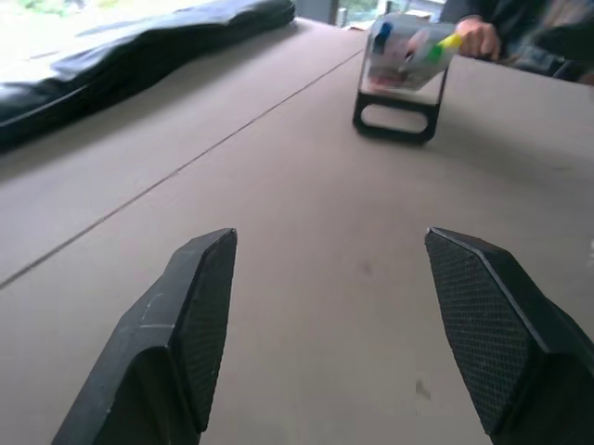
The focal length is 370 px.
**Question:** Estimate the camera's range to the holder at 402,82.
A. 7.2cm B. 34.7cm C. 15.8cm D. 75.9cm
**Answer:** B.

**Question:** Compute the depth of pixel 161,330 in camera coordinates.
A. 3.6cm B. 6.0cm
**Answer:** B.

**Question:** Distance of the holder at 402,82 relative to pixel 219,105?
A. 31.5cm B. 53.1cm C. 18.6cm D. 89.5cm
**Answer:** C.

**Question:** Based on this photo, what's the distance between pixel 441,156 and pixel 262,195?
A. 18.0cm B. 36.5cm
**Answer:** A.

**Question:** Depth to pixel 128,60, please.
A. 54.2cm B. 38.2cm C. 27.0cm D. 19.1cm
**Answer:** B.

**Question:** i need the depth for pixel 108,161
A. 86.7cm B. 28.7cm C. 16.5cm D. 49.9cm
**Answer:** B.

